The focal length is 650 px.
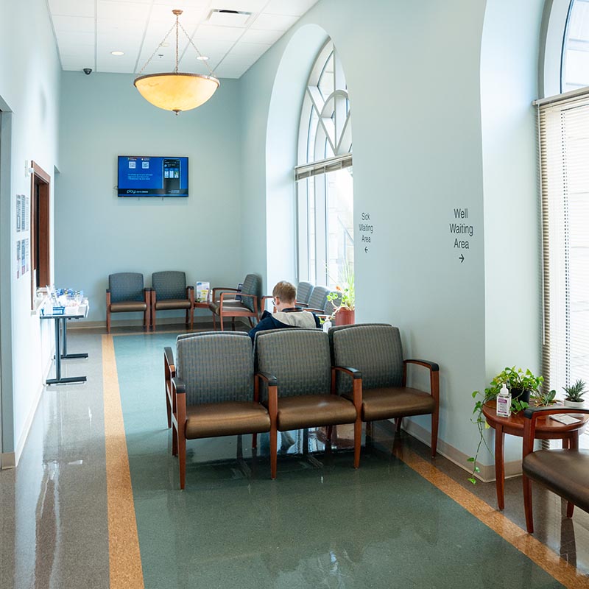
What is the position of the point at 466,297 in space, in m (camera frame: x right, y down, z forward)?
(1.14, 0.02, 4.30)

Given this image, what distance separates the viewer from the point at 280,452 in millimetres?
4680

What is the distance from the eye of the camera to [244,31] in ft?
26.1

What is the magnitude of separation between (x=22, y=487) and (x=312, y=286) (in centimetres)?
487

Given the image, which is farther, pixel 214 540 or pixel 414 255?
pixel 414 255

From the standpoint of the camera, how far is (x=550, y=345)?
4.25 metres

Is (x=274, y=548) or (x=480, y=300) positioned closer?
(x=274, y=548)

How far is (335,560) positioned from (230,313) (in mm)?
6355

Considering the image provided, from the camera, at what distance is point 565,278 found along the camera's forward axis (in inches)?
163

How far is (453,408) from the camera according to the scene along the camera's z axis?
448cm

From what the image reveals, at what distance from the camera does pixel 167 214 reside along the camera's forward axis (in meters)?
10.8

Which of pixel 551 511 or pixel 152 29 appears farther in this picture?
pixel 152 29

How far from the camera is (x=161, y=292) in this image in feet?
35.0

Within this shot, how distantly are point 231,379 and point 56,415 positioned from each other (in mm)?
2053

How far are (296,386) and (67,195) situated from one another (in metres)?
7.11

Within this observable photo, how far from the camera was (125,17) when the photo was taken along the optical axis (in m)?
7.32

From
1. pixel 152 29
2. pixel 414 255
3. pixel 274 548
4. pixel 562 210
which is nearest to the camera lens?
pixel 274 548

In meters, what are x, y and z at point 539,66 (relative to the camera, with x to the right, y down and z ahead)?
(1.60, -1.49, 4.24)

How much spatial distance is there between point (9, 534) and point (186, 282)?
770cm

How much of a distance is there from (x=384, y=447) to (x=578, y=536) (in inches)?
63.1

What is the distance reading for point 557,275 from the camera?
4.18 metres

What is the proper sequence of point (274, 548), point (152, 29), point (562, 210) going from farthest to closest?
point (152, 29), point (562, 210), point (274, 548)

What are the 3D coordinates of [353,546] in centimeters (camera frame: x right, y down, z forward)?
(30, 127, 328)
